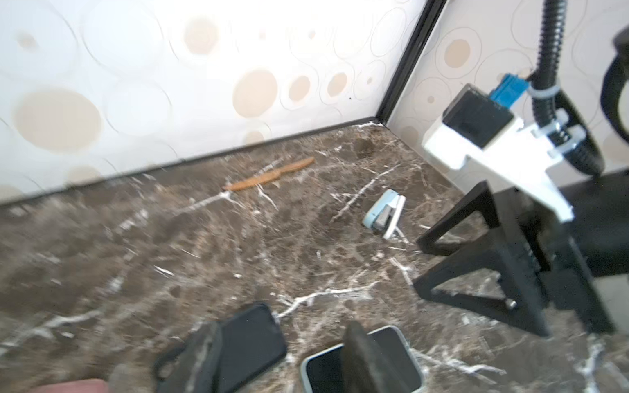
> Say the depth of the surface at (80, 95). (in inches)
14.3 inches.
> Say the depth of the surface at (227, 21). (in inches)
16.7 inches.
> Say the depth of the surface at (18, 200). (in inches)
14.8 inches.
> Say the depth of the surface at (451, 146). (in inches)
7.7 inches.
